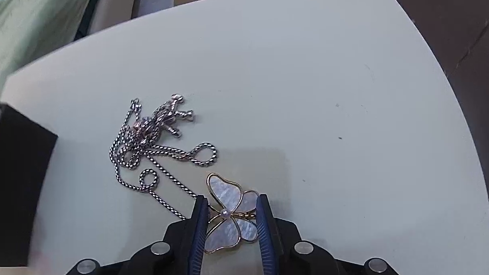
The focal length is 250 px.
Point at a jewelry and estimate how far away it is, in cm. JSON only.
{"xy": [136, 141], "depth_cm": 15.3}
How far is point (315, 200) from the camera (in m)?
0.127
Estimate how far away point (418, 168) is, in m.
0.120
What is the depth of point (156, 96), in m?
0.164
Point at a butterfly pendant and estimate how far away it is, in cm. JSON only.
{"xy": [230, 227], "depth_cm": 12.8}
